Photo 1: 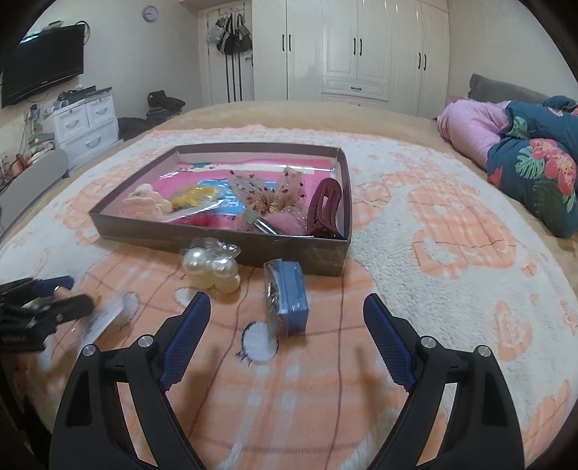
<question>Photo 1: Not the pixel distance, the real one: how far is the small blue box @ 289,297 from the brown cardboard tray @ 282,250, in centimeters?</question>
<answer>4.6 centimeters</answer>
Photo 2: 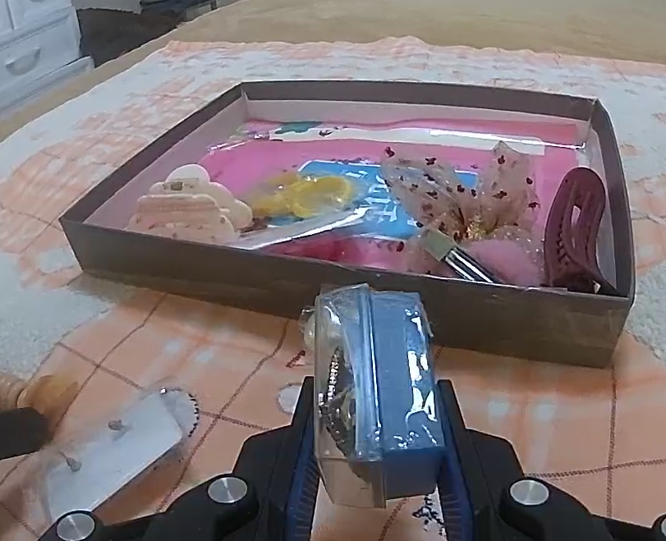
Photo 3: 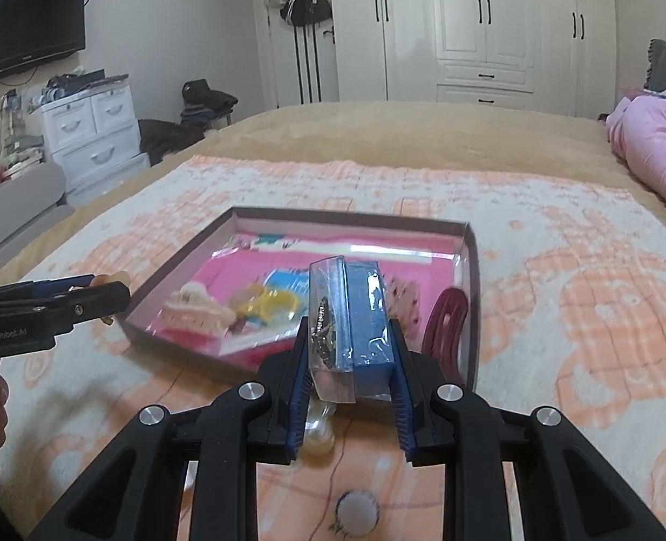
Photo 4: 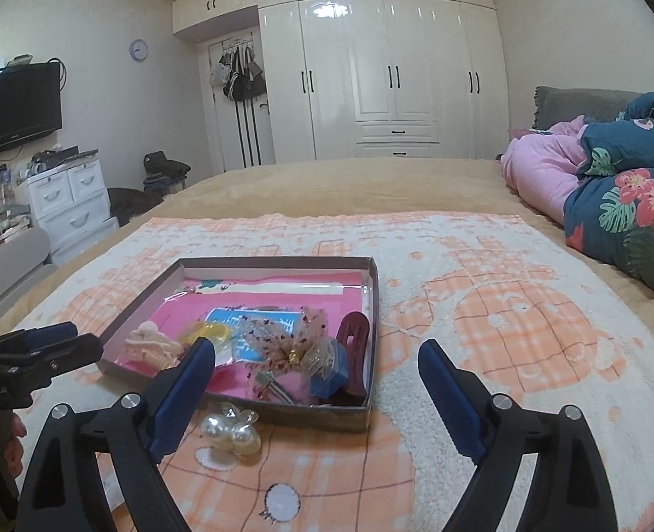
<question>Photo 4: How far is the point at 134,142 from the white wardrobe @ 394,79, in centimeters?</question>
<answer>235.4 centimeters</answer>
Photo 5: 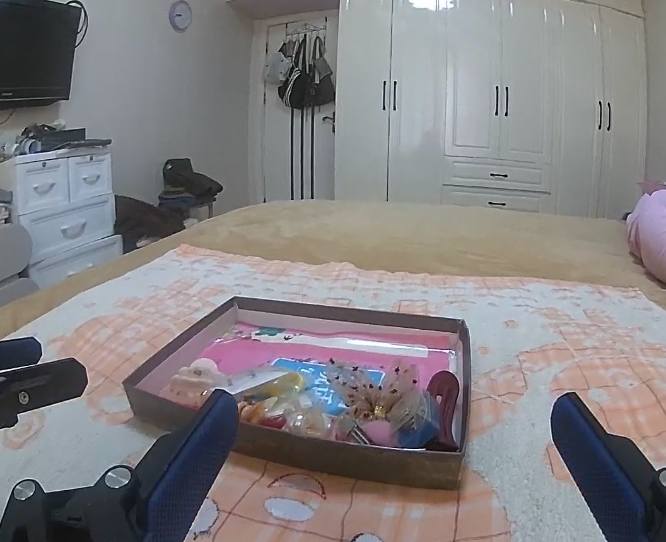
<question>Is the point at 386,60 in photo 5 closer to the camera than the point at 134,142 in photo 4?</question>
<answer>nope</answer>
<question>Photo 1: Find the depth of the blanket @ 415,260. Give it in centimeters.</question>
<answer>18.1 centimeters</answer>
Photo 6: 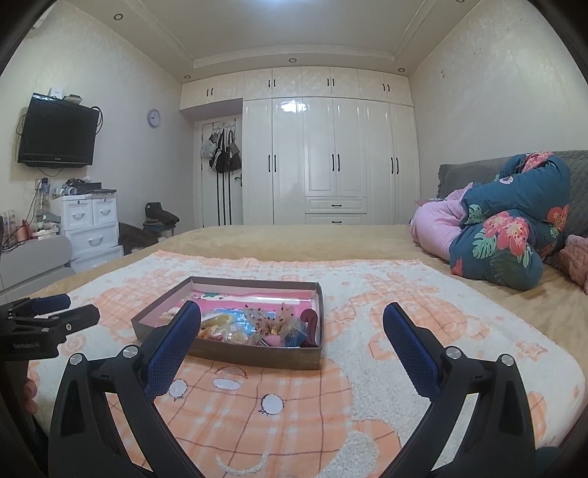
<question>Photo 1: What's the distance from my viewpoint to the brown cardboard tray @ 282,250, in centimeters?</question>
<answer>16.6 centimeters</answer>
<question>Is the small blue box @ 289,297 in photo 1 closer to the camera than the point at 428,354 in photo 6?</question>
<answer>nope</answer>
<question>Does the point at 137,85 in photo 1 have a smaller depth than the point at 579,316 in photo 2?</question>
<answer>nope</answer>
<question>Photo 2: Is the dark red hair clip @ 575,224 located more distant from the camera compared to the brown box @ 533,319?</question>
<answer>yep</answer>
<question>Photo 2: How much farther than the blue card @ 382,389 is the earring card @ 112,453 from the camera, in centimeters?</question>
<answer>7.0 centimeters</answer>
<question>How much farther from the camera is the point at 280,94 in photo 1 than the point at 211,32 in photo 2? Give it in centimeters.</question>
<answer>131.4 centimeters</answer>
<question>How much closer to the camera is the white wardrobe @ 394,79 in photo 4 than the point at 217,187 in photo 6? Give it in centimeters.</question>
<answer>122.6 centimeters</answer>
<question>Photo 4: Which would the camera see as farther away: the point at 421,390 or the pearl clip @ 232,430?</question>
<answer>the point at 421,390</answer>
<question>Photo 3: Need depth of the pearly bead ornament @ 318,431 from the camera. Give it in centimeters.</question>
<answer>17.9 centimeters</answer>
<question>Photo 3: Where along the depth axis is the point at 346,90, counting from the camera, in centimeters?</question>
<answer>240.1 centimeters</answer>
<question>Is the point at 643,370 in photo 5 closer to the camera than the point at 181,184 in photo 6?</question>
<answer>yep</answer>
